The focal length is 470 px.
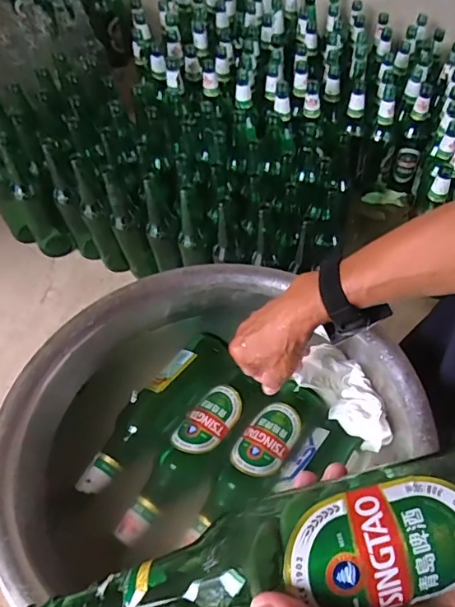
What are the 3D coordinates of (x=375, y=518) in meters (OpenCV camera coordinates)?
(0.069, 0.101, 0.200)

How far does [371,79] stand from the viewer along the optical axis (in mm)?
1385

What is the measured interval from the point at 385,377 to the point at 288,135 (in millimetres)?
770

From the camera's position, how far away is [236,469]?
1.721 feet

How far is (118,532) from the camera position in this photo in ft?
1.664

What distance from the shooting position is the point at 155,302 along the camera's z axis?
0.639m

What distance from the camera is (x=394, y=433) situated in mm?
536

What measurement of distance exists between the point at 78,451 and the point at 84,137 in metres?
0.729

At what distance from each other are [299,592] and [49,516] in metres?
0.383

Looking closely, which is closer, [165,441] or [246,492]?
[246,492]

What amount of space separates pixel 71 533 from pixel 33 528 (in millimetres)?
43

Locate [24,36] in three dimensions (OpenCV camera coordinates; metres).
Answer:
(-0.465, -0.626, 1.359)

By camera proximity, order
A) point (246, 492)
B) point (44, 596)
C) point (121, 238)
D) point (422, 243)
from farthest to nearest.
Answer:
point (121, 238) > point (246, 492) > point (44, 596) > point (422, 243)

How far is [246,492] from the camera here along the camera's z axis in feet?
1.681

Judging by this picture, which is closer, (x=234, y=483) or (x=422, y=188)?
(x=234, y=483)

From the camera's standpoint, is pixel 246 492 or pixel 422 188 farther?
pixel 422 188

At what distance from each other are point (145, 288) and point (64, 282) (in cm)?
52.8

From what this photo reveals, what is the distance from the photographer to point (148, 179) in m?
0.885

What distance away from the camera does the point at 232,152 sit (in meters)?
1.047

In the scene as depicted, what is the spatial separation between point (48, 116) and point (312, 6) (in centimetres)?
74.0

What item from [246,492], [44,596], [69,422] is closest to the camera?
[44,596]

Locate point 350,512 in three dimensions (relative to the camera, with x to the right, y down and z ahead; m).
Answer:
(0.059, 0.099, 0.204)

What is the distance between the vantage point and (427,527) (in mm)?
193
